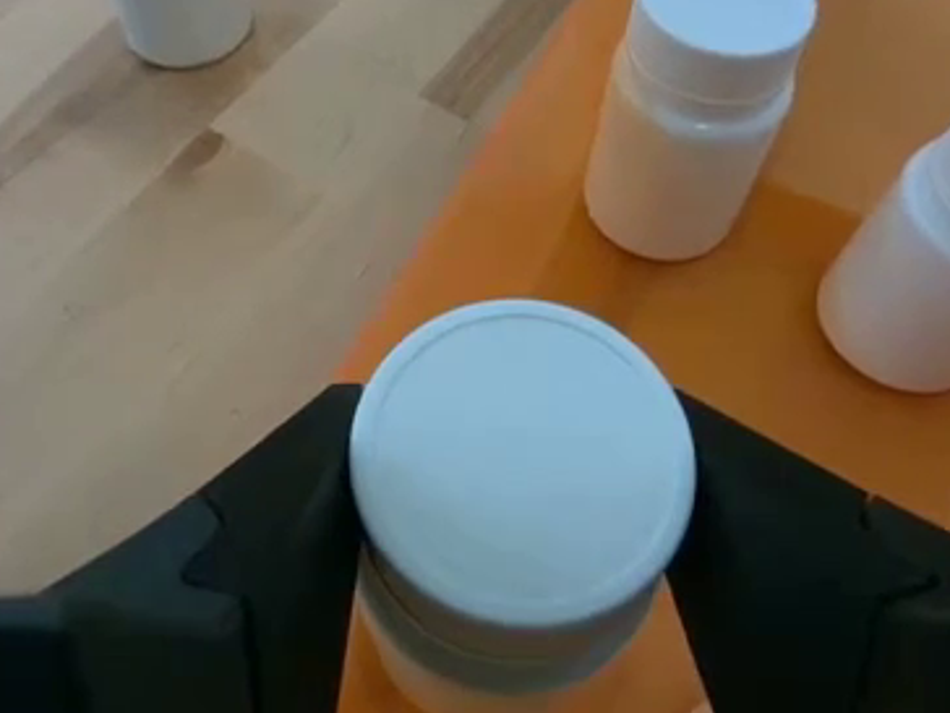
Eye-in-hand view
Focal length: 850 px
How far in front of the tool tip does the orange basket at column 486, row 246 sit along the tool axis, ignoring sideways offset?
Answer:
approx. 11.9 cm
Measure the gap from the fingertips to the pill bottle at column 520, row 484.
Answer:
approx. 2.5 cm
